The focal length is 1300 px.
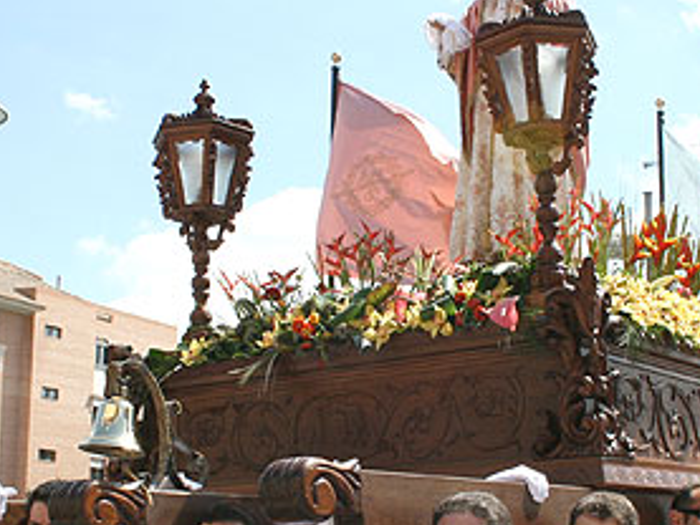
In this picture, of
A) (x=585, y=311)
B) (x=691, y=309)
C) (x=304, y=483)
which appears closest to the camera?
(x=304, y=483)

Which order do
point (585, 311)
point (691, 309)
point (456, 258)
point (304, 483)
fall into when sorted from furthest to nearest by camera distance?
1. point (456, 258)
2. point (691, 309)
3. point (585, 311)
4. point (304, 483)

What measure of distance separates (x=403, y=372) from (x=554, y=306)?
1.00 meters

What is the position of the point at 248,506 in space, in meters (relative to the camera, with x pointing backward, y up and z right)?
(-4.92, -0.93, -0.39)

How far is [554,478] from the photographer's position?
5.93 meters

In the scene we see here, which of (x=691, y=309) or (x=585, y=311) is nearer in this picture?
(x=585, y=311)

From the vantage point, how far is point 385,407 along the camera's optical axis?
6759mm

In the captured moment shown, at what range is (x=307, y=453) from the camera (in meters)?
6.98

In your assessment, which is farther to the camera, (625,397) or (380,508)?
(625,397)

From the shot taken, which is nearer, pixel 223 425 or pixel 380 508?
pixel 380 508

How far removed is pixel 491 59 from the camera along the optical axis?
6.74 metres

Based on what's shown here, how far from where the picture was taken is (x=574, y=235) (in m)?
7.04

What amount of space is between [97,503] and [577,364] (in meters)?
2.80

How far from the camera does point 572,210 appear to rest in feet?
24.5

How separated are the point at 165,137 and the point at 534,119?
10.6ft

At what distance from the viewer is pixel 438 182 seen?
9.94 metres

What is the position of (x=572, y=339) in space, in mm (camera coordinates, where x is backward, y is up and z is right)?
(-6024, -358, 1034)

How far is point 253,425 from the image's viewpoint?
7.30 m

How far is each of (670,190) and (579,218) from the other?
921cm

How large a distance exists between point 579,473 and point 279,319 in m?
2.13

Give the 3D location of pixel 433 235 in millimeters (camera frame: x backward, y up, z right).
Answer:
(-9758, 195, 624)

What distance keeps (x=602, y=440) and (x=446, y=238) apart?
13.2 ft

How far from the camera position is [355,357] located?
22.5ft
